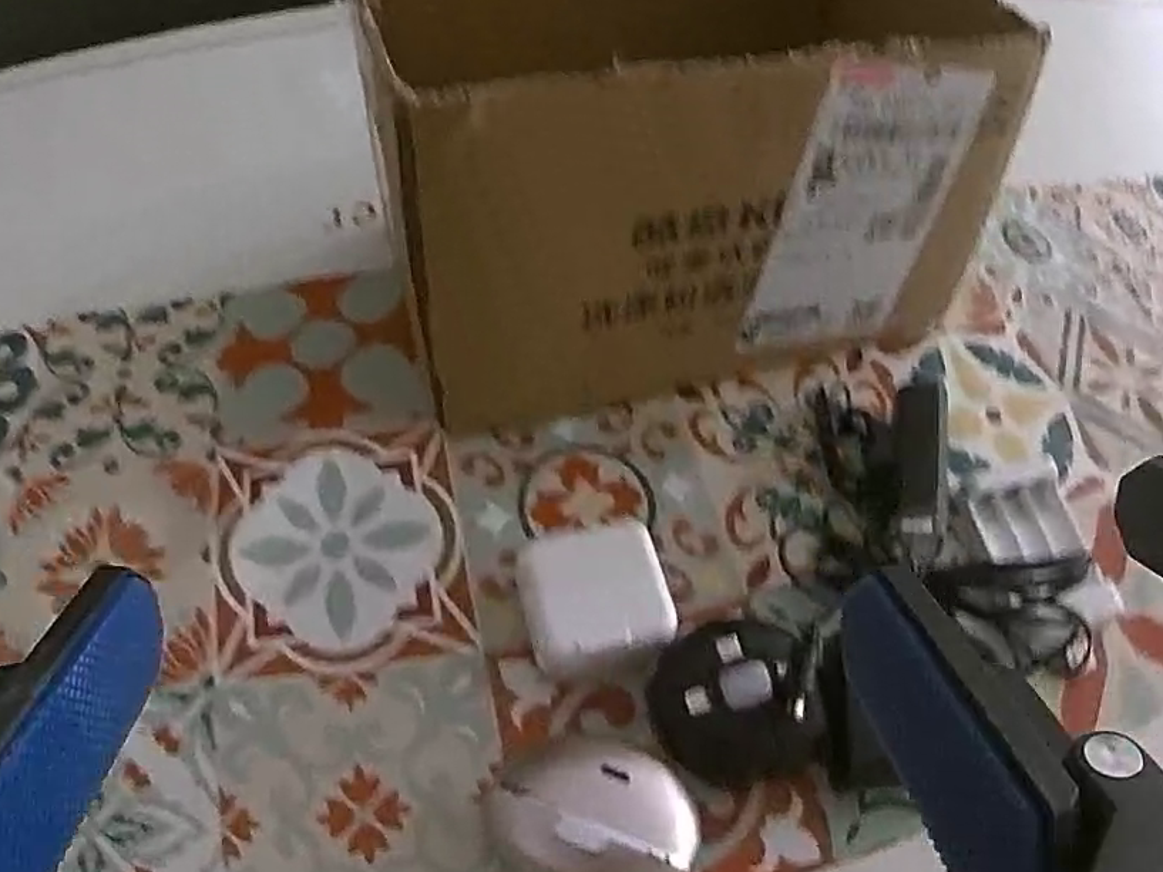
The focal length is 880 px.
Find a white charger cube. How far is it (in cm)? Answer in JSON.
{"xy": [594, 595], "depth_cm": 26.5}
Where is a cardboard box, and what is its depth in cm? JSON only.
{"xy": [689, 138], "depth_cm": 25.2}
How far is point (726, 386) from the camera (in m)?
0.354
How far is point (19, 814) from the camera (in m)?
0.069
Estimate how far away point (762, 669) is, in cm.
24.5
